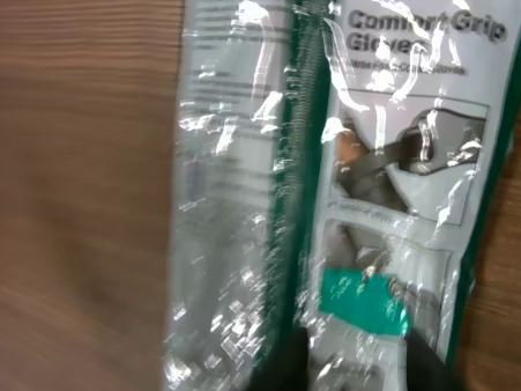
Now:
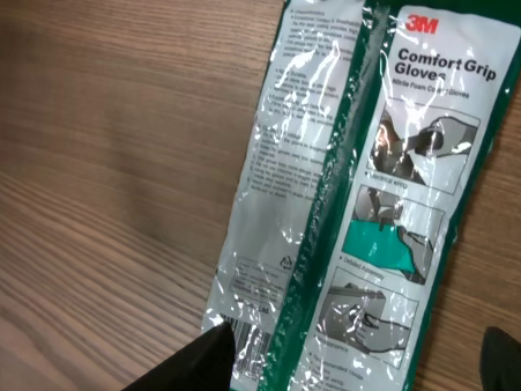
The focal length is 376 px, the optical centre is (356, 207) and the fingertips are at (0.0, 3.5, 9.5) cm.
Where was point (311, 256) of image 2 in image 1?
[279, 322]
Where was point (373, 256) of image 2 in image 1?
[361, 318]
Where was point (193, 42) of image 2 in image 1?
[96, 48]
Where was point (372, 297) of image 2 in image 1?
[365, 375]
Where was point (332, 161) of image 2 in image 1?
[283, 190]
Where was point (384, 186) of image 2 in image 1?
[360, 220]
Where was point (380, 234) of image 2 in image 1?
[365, 287]
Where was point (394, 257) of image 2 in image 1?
[388, 319]
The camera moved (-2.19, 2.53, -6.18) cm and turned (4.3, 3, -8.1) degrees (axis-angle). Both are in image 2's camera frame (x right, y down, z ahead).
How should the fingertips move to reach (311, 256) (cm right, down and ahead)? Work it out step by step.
Same point in image 1: (279, 322)
Lens distortion: small
With the camera's turn undone = (279, 322) rotated by (-4.3, -3, 8.1) degrees = (238, 341)
Shift in y = 341 - 256 = 85 px
Pixels from centre = 341 - 207 = 134 px
Depth = (focal length * move down - pixels from centre * move ahead) / shift = (376 * 2.53 - 134 * (-6.18)) / 85 = (951.28 - (-828.12)) / 85 = 1779.4 / 85 = 20.9 cm
Right of the camera = (x - centre x) * depth / focal length = (311 - 356) * 20.9 / 376 = -2.5 cm
Down from the camera = (y - centre y) * depth / focal length = (256 - 207) * 20.9 / 376 = 2.7 cm
Offset = (right, down, depth) - fingertips = (-2.5, 2.7, 20.9) - (0.0, 3.5, 9.5) = (-2.5, -0.8, 11.4) cm
Would closing now pinch that exact spot? no
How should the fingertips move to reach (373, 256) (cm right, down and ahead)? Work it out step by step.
Same point in image 1: (361, 318)
Lens distortion: small
With the camera's turn undone = (361, 318) rotated by (-4.3, -3, 8.1) degrees = (323, 348)
Shift in y = 348 - 256 = 92 px
Pixels from centre = 348 - 207 = 141 px
Depth = (focal length * move down - pixels from centre * move ahead) / shift = (376 * 2.53 - 141 * (-6.18)) / 92 = (951.28 - (-871.38)) / 92 = 1822.66 / 92 = 19.8 cm
Right of the camera = (x - centre x) * depth / focal length = (373 - 356) * 19.8 / 376 = 0.9 cm
Down from the camera = (y - centre y) * depth / focal length = (256 - 207) * 19.8 / 376 = 2.6 cm
Offset = (right, down, depth) - fingertips = (0.9, 2.6, 19.8) - (0.0, 3.5, 9.5) = (0.9, -0.9, 10.3) cm
Would closing now pinch that exact spot? no
